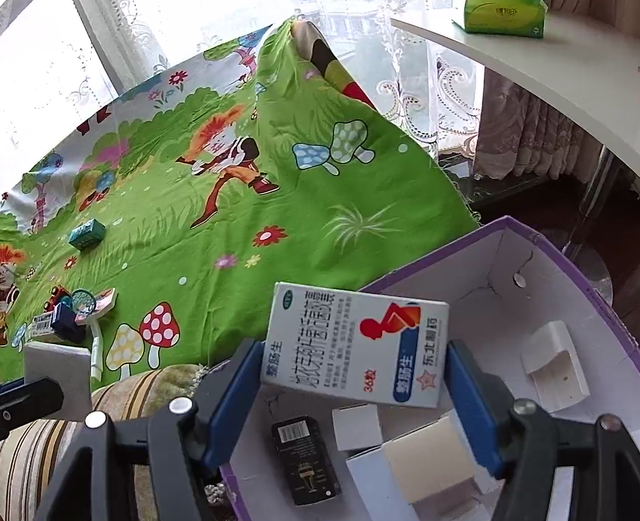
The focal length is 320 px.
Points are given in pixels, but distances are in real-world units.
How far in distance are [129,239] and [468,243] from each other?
42.4 cm

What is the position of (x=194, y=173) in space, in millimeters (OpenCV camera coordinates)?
(-195, -131, 452)

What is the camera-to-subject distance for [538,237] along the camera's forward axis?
226 millimetres

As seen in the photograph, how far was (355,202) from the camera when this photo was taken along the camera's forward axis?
11.96 inches

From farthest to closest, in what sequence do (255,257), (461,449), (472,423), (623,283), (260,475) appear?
1. (623,283)
2. (255,257)
3. (260,475)
4. (461,449)
5. (472,423)

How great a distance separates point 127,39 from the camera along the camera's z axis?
489 millimetres

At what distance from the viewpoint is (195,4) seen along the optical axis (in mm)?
480

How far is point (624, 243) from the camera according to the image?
2.547 feet

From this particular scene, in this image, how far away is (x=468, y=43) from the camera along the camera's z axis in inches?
12.31

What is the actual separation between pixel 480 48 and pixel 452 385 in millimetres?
401

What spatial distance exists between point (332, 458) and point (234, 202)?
304mm

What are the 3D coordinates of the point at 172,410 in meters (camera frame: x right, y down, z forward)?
(-0.042, 0.041, 0.075)

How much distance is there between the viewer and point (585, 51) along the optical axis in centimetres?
27.0

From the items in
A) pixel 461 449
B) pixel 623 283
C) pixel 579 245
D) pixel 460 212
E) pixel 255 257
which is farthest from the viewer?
pixel 623 283

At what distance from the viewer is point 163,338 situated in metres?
0.283

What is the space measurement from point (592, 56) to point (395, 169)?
1.227 feet

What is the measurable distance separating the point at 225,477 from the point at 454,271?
0.260 meters

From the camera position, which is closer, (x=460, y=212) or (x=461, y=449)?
(x=461, y=449)

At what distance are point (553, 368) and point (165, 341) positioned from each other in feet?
1.226

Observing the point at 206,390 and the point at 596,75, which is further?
the point at 596,75

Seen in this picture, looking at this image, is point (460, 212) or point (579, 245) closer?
point (460, 212)

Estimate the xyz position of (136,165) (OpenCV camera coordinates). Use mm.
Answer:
(-367, -183, 537)

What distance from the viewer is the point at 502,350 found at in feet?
0.931
